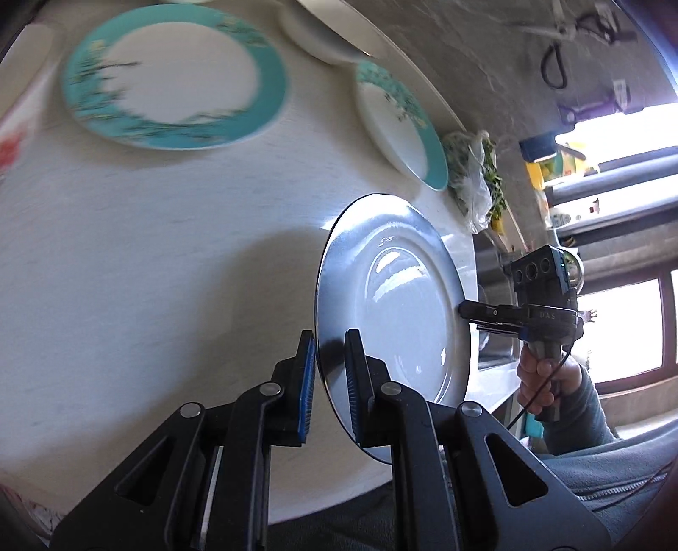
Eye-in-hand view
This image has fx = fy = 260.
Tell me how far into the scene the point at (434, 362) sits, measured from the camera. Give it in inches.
Around 8.1 in

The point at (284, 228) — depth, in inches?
Around 7.0 in

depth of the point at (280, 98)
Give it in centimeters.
Around 18.9 cm

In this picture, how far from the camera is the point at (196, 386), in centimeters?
Around 11.9 cm

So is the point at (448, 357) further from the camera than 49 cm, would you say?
No

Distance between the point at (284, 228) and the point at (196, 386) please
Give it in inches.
Around 4.6 in

